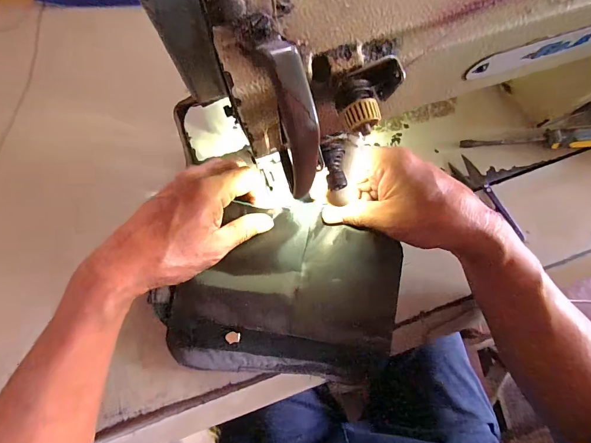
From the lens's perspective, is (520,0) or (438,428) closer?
(520,0)

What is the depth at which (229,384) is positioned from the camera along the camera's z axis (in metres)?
0.32

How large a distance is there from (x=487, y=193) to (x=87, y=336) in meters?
0.35

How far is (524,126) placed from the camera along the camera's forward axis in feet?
1.15

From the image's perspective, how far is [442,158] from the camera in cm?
35.1

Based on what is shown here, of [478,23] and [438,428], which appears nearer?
[478,23]

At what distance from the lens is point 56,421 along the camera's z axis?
9.41 inches

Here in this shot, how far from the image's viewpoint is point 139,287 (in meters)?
0.24

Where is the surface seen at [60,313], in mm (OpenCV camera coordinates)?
(-150, 59, 234)

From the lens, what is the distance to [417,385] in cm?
47.8

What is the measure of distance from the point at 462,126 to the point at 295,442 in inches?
17.45

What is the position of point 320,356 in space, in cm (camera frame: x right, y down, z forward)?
(2.2, 11.5, 30.0)

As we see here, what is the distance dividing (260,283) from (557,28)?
25.5cm

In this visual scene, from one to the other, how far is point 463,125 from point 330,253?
19.5 cm

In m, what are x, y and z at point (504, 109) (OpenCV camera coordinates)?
(0.217, -0.116, 0.355)

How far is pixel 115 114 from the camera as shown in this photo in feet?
1.25

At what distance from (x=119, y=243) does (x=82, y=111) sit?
0.661ft

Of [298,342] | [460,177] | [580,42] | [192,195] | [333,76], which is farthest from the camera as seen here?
[460,177]

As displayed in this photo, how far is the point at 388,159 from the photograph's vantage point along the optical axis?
0.26 meters

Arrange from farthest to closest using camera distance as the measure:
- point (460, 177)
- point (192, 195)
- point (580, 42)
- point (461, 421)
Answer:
point (461, 421)
point (460, 177)
point (192, 195)
point (580, 42)

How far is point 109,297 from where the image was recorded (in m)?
0.23

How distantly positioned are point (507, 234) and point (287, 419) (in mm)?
391

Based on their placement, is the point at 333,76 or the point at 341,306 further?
the point at 341,306
